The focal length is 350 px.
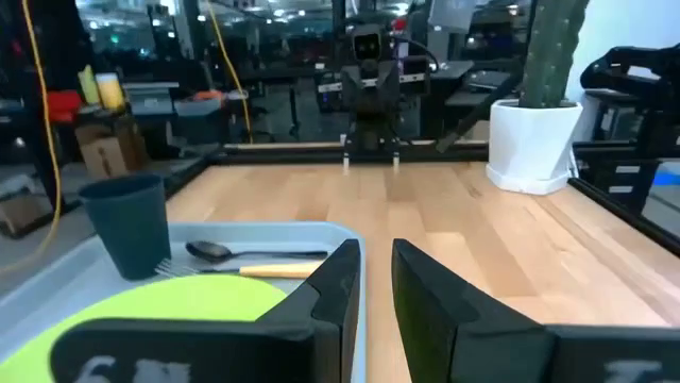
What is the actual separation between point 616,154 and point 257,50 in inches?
133.29

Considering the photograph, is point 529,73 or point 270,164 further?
point 270,164

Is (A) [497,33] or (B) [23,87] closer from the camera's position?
(B) [23,87]

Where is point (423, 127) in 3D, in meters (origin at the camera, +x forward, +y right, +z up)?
(1.159, 0.271, 0.228)

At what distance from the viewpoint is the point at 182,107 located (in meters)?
1.915

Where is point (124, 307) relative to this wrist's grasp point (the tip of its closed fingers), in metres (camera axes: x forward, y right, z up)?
(0.218, -0.220, -0.089)

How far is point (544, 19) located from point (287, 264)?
0.526m

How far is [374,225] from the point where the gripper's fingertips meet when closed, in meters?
0.408

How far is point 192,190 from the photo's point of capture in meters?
0.658

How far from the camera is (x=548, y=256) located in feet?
1.398

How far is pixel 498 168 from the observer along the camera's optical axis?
0.626 meters

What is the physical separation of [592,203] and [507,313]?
617 mm

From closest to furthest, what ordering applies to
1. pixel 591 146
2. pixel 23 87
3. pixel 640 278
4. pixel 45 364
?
1. pixel 45 364
2. pixel 640 278
3. pixel 591 146
4. pixel 23 87

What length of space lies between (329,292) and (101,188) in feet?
1.410

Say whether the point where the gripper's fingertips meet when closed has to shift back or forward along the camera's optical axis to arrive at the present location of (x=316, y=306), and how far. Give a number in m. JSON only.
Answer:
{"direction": "back", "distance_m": 0.046}

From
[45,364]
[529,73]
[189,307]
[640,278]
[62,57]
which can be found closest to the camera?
[45,364]

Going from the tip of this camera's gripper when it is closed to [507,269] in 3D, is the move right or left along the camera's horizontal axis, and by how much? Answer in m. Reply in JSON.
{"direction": "right", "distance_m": 0.185}

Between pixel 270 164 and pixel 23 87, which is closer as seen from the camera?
pixel 270 164

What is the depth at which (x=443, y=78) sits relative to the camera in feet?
3.689

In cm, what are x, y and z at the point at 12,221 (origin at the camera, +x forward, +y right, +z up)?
(225.0, -218.7, -17.7)

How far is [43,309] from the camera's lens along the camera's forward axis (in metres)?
0.361

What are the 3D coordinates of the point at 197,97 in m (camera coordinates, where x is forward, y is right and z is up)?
(2.043, -0.871, 0.582)

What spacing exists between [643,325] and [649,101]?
62.8cm

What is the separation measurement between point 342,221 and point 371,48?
0.283m

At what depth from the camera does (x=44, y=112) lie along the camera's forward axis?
79.41 inches

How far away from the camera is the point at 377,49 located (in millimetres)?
553

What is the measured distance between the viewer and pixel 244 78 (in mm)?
3509
